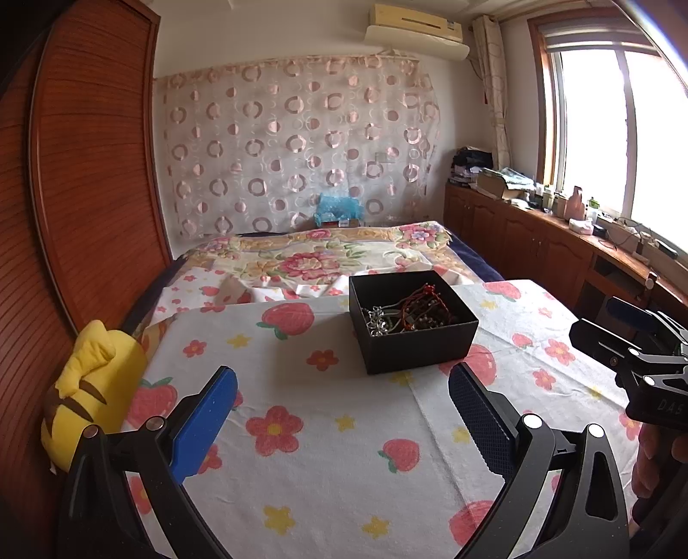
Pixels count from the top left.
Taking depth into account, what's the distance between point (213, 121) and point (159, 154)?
53 centimeters.
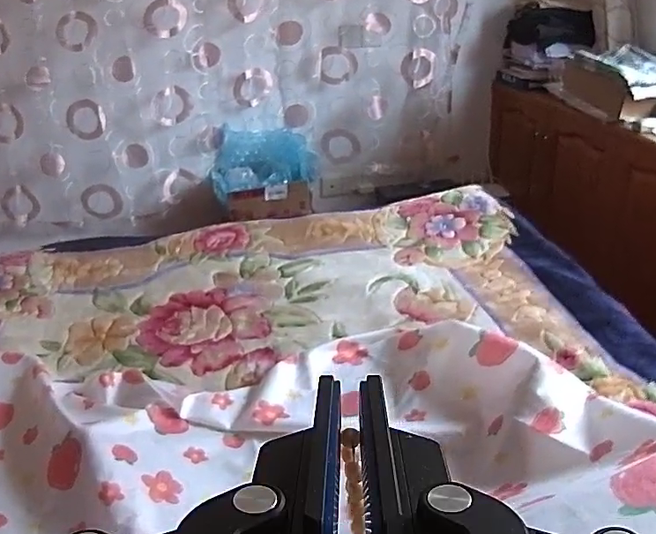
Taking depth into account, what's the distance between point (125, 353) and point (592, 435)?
81 centimeters.
